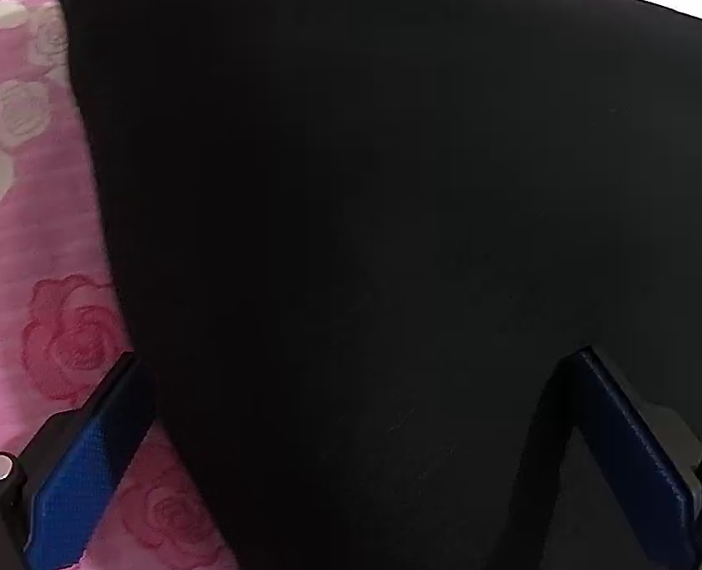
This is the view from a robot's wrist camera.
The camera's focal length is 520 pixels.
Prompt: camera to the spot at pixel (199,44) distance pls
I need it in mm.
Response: approximately 77 mm

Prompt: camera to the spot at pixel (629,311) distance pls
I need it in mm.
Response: approximately 111 mm

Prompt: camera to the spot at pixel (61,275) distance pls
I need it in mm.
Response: approximately 110 mm

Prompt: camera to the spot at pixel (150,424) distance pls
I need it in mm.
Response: approximately 109 mm

